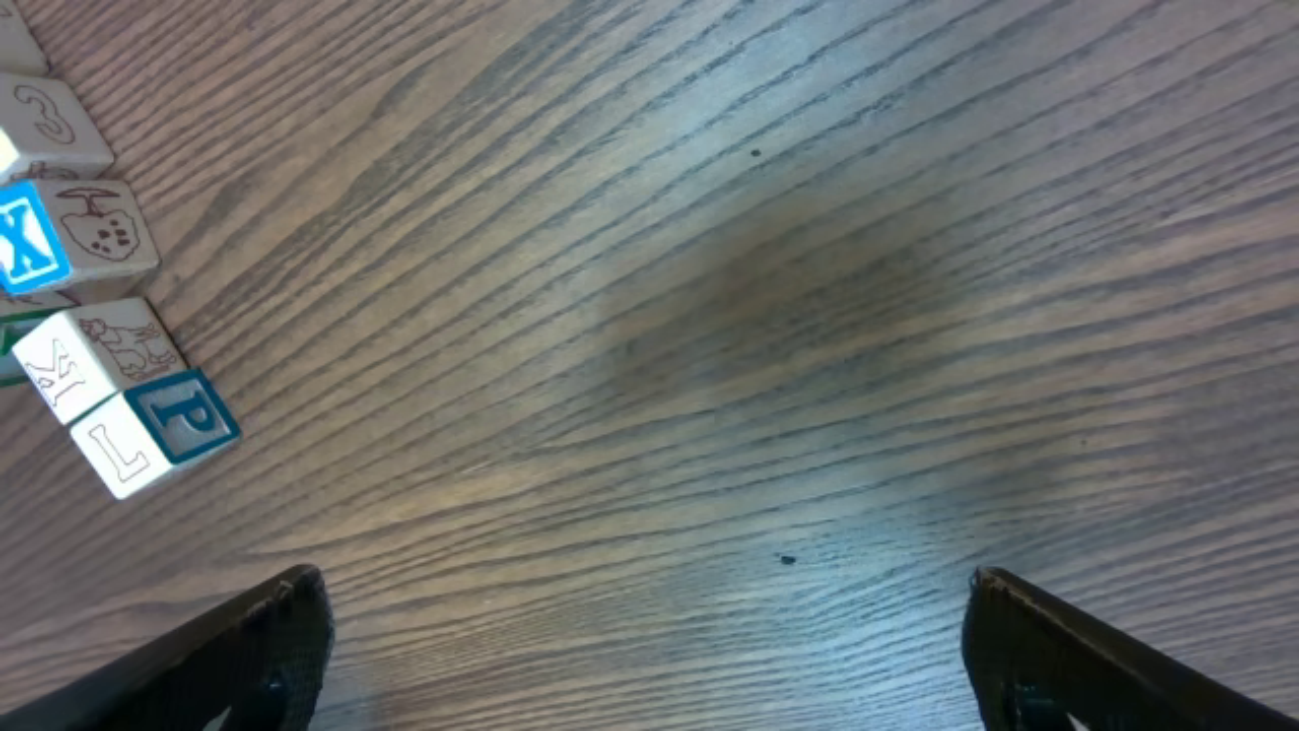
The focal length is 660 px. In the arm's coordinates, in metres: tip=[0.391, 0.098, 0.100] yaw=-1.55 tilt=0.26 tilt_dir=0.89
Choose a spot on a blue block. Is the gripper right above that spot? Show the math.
Blue block: pixel (33, 256)
Spot straight below the gripper: (715, 388)
Gap right in the image: about -0.208 m
Gap up in the image: about 0.036 m
Image right, in the arm's axes = (cos(yaw), sin(yaw)) = (cos(-1.55), sin(-1.55)) = (0.021, -1.000)
Image up, in the arm's axes = (-sin(yaw), cos(yaw)) = (1.000, 0.021)
Move = gap right * image right + gap up * image up = -0.208 * (0.021, -1.000) + 0.036 * (1.000, 0.021) = (0.032, 0.209) m
Target = tip + move = (0.391, 0.098) + (0.032, 0.209) = (0.423, 0.307) m
Length of the move = sqrt(0.032^2 + 0.209^2) = 0.211 m
Lined up (within 0.02 m)? 0.211 >= 0.02, so no
